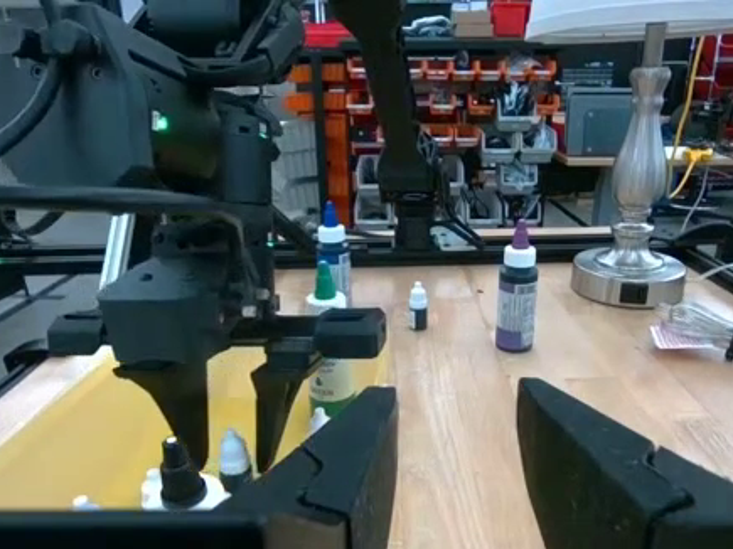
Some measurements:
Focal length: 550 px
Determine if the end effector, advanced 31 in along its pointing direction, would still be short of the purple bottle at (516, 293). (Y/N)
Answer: N
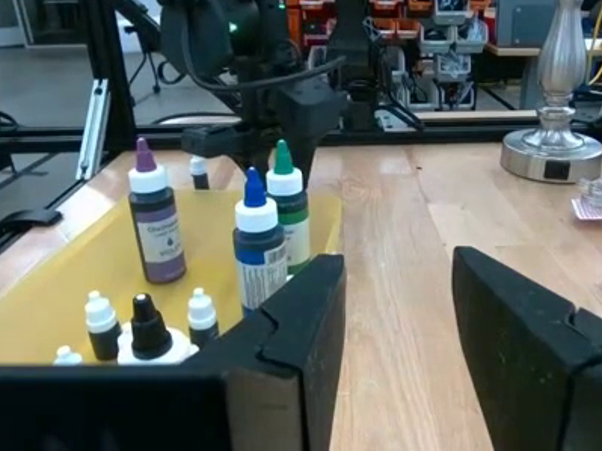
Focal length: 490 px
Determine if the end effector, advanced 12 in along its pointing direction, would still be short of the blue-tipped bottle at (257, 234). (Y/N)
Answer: N
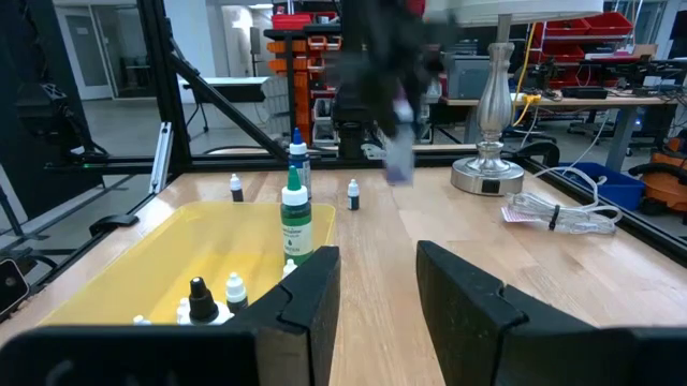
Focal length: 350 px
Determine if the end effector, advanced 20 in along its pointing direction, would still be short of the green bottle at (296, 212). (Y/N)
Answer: N
